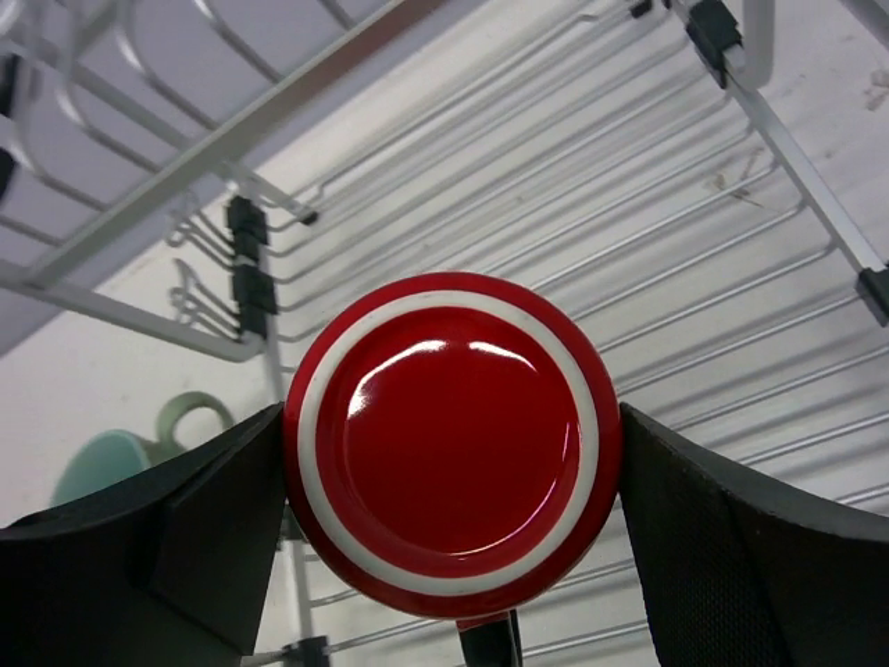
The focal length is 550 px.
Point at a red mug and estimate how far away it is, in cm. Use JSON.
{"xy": [452, 417], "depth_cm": 12.4}
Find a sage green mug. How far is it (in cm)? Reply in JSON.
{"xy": [115, 455], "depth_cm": 34.7}
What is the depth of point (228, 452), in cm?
10.7
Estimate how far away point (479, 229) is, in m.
0.379
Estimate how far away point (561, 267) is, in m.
0.341
